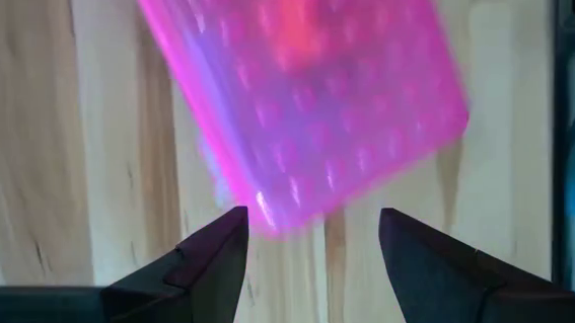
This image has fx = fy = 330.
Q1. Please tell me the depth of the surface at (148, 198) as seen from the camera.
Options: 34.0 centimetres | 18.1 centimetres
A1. 18.1 centimetres

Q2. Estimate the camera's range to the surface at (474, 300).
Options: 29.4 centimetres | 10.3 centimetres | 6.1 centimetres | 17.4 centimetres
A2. 6.1 centimetres

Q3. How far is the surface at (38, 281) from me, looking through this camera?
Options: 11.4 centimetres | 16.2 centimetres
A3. 16.2 centimetres

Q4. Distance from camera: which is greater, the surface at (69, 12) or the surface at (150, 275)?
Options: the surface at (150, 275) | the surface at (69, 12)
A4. the surface at (69, 12)

